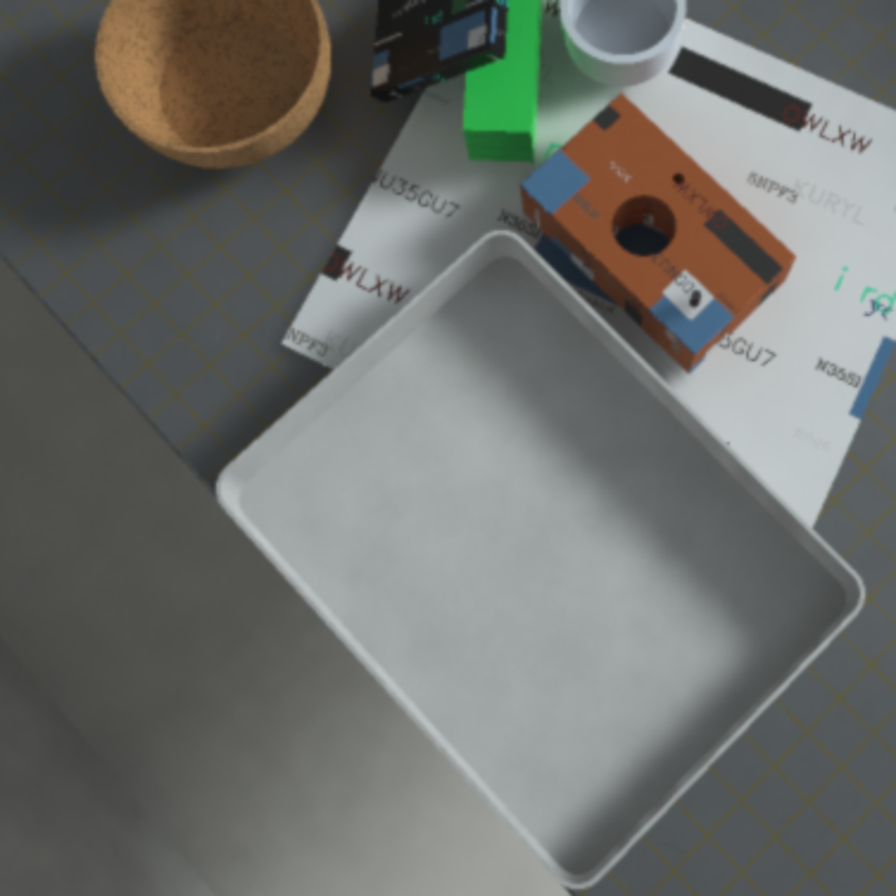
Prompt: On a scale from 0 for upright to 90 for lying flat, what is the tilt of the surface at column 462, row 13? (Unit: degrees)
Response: 49 degrees

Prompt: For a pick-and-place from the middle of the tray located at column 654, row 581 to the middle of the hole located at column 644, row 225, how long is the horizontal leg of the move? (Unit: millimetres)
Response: 145 mm

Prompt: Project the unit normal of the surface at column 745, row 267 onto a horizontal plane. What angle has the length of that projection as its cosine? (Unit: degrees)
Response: 90 degrees

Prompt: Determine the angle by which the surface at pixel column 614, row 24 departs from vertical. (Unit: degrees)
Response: 90 degrees

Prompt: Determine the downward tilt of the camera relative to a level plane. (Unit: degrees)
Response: 78 degrees

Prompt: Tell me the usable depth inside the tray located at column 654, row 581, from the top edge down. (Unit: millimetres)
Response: 33 mm

